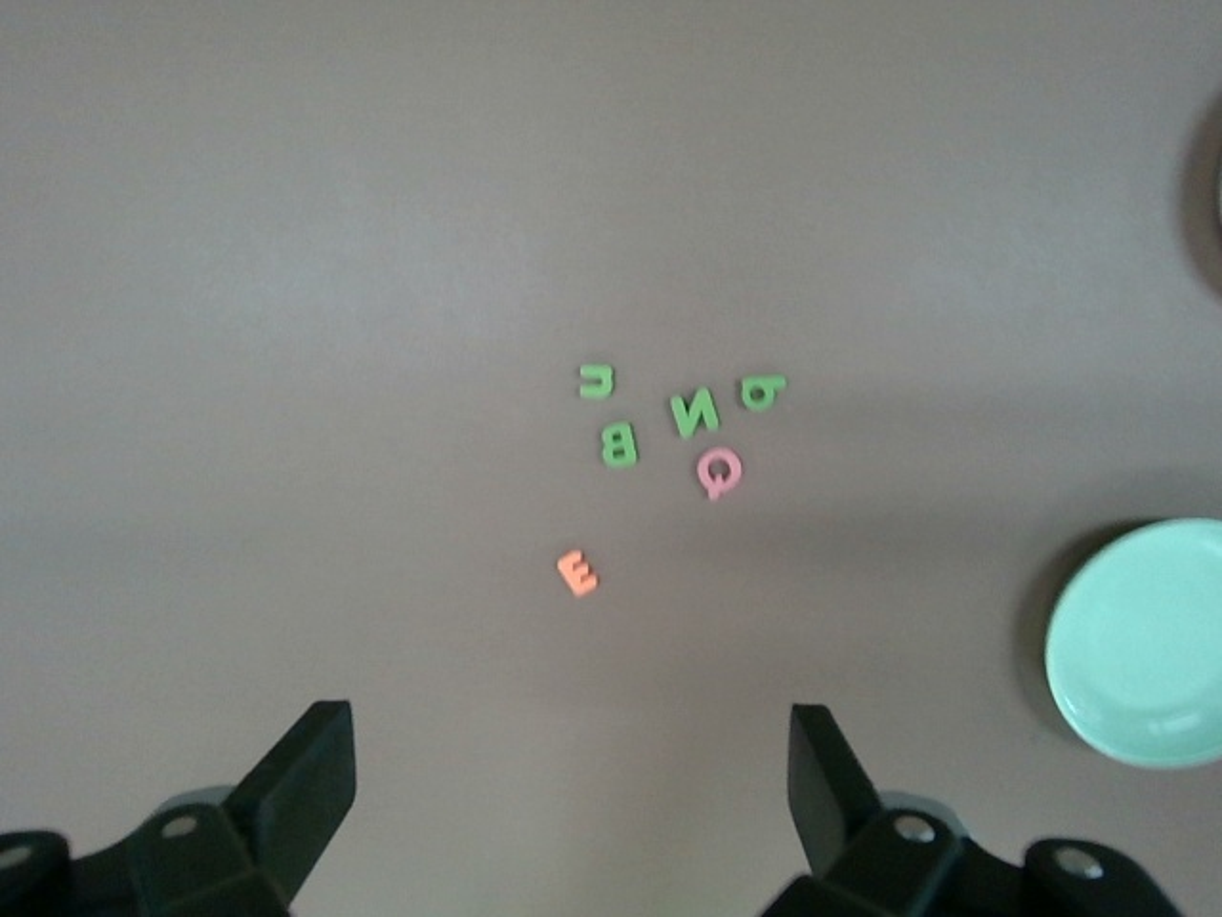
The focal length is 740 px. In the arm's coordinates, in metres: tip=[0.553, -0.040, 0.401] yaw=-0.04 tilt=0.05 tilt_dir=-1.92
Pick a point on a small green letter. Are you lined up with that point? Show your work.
Small green letter: at (701, 411)
Where the gripper would land: (613, 472)
Offset right in the picture ≈ 0.067 m
Offset up in the picture ≈ 0.046 m
Picture right, in the arm's axes = (cos(yaw), sin(yaw)) = (cos(-0.04), sin(-0.04)) = (0.999, -0.040)
Picture up, in the arm's axes = (-sin(yaw), cos(yaw)) = (0.040, 0.999)
Move = offset right * picture right + offset up * picture up = 0.067 * (0.999, -0.040) + 0.046 * (0.040, 0.999) = (0.069, 0.043) m
New position = tip + move = (0.553, -0.040) + (0.069, 0.043) = (0.622, 0.003) m
Distance to move = sqrt(0.069^2 + 0.043^2) = 0.081 m
Lined up (within 0.02 m)? 0.081 >= 0.02, so no
